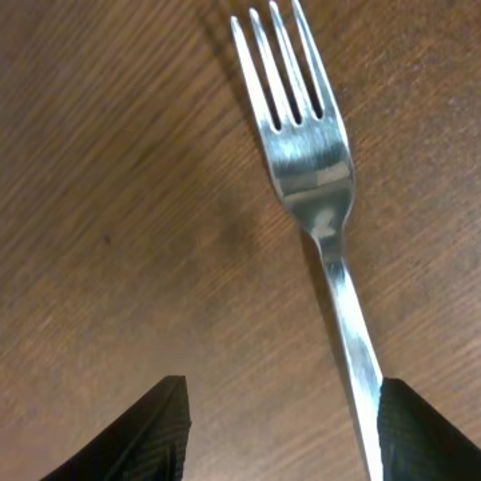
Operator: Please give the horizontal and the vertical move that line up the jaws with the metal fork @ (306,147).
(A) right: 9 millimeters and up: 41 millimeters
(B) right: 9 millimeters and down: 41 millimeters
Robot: A
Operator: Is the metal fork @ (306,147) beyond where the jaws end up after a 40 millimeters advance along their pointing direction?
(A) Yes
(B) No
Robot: A
